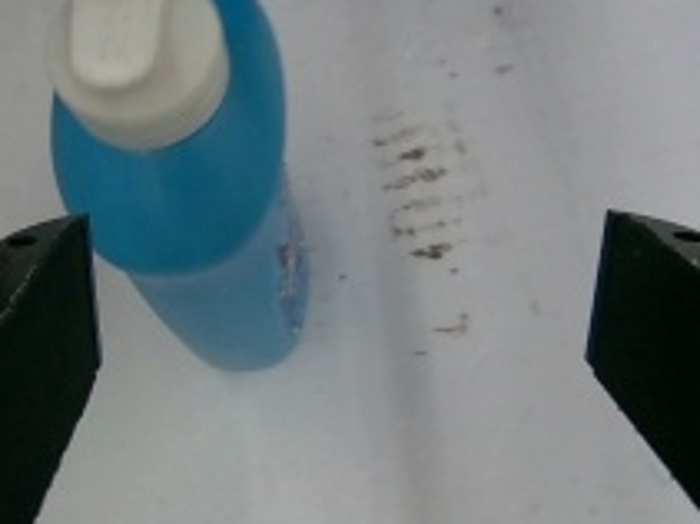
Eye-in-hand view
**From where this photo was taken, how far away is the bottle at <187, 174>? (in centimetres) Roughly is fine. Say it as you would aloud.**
sixteen centimetres

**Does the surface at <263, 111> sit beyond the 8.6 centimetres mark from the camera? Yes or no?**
yes

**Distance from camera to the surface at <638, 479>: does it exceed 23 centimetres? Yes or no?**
yes

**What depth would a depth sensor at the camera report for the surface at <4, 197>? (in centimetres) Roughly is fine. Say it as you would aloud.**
thirty-two centimetres

